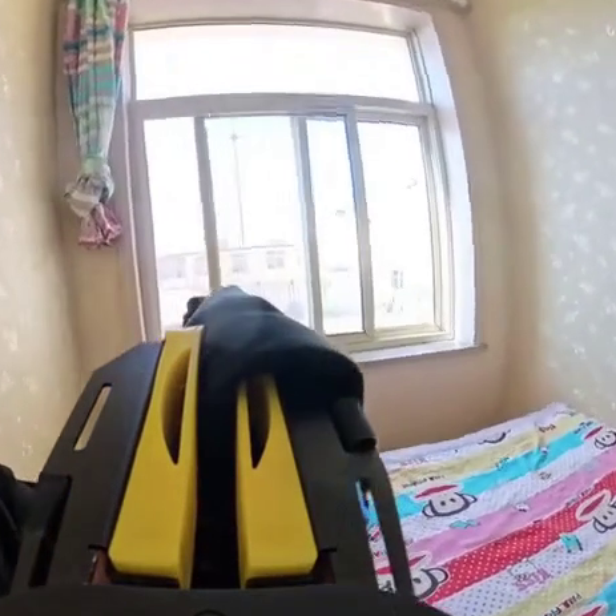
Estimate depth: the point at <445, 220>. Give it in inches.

Around 80.3 in.

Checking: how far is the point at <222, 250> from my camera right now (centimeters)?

Estimated at 176.6 cm.

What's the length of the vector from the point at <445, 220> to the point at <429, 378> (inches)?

It's about 33.4 in.

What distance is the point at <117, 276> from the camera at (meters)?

The depth is 1.464 m.

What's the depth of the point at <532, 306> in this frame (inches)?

The depth is 73.4 in.

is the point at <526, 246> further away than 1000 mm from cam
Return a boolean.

True

